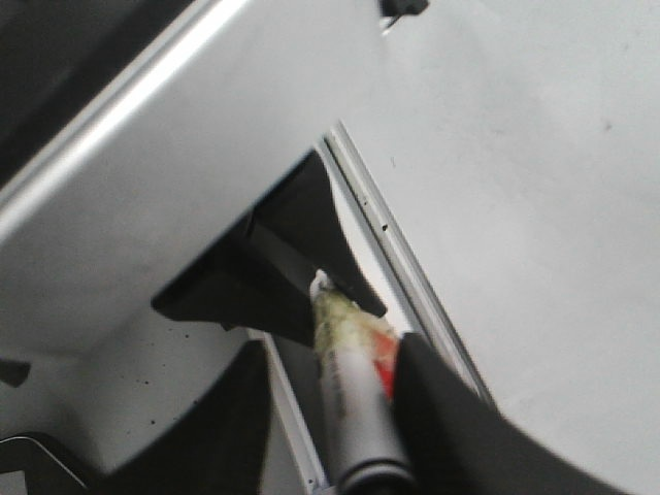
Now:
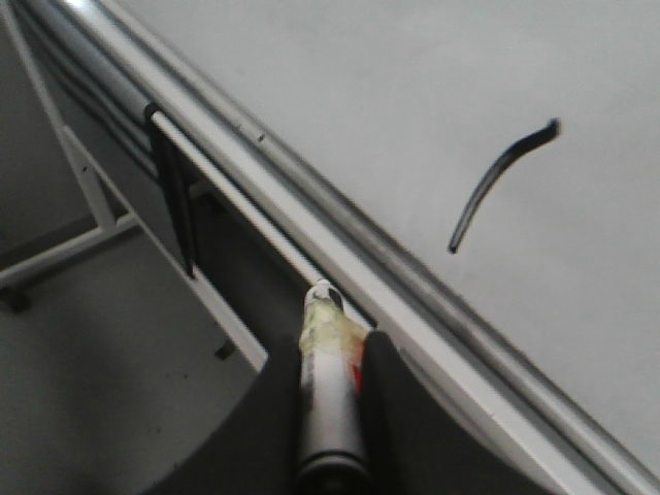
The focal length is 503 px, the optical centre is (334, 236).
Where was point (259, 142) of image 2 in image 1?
[377, 231]
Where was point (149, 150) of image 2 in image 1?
hidden
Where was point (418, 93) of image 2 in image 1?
[599, 320]
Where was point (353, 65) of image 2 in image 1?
[530, 249]
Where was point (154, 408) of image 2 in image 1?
[151, 357]
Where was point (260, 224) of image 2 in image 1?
hidden
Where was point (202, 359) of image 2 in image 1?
[209, 323]
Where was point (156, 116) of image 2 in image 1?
hidden
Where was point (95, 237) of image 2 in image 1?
hidden
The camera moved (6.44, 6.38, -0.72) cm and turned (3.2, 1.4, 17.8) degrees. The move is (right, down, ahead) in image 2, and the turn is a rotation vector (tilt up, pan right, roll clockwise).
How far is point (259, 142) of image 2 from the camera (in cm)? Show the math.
Same point in image 1: (377, 231)
Lens distortion: small
Corrected for the turn = (377, 231) rotated by (-3.2, -1.4, -17.8) degrees = (366, 248)
Parallax in x = 366 − 259 = 107 px
Pixels from centre = 366 − 334 = 32 px
Depth = (focal length × move right − pixels from centre × move ahead) / parallax = (503 × 6.44 − 32 × (-0.72)) / 107 = (3239.32 − (-23.04)) / 107 = 3262.36 / 107 = 30.5 cm
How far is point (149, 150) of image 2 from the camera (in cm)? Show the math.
Same point in image 1: hidden, so can't triangulate
Estimated depth ≈ 51.3 cm
